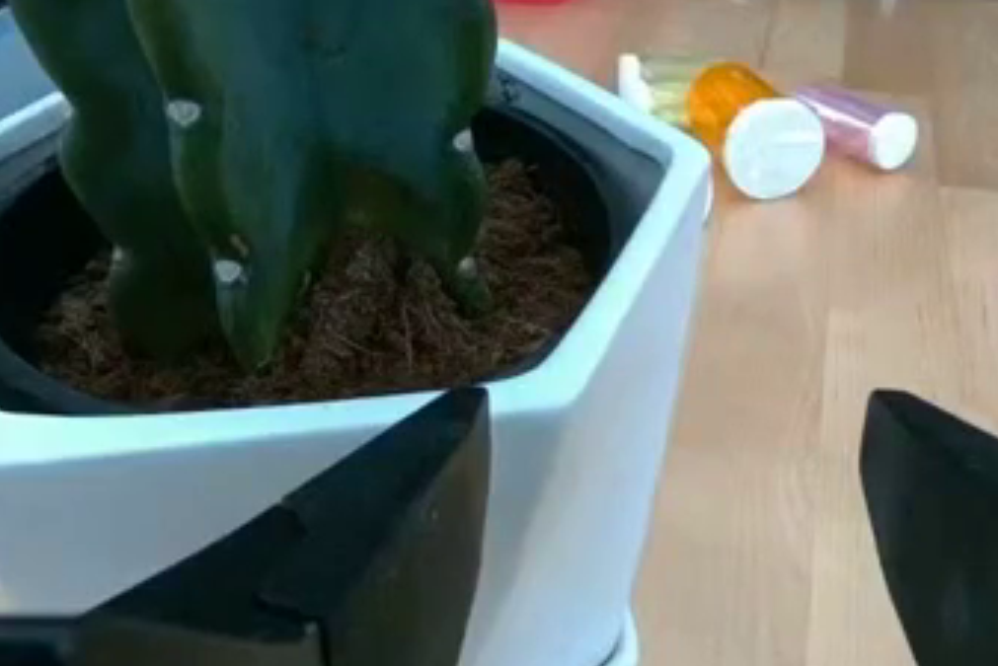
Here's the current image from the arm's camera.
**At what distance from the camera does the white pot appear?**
Approximately 110 mm

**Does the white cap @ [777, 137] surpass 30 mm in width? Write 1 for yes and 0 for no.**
1

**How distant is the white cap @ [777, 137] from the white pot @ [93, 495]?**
Approximately 356 mm

